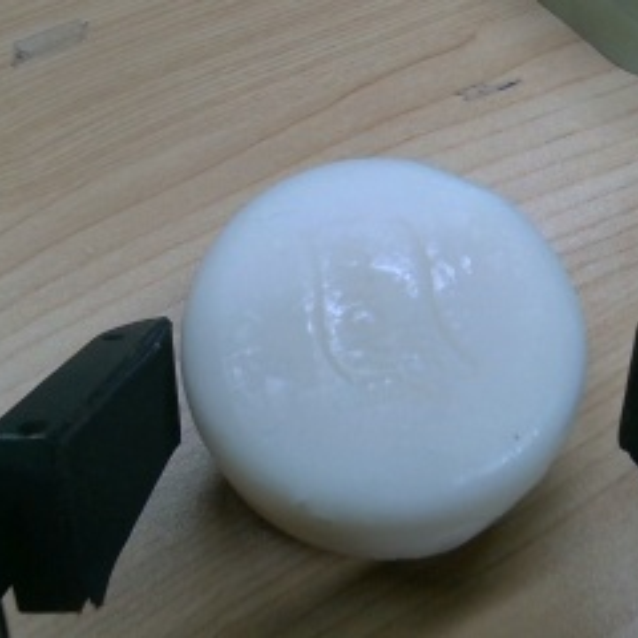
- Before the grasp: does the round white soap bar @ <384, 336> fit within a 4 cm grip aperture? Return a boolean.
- False
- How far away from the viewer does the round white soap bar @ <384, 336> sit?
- 85 mm
